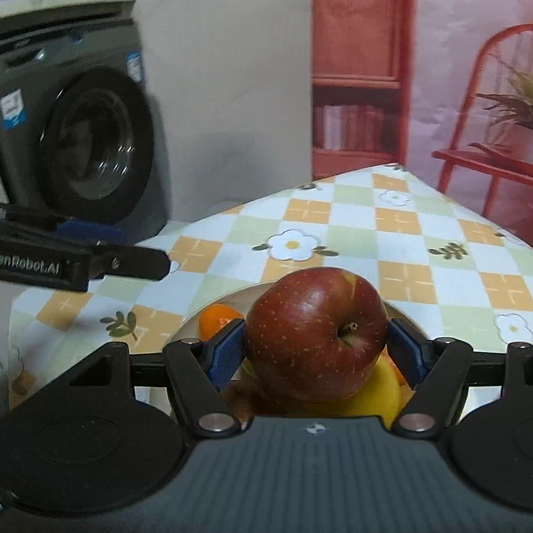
the dark red apple span across: 0.05m
point-to-point distance the dark red apple located at (316, 334)–the lemon located at (379, 390): 0.07m
the washing machine depth value: 0.89m
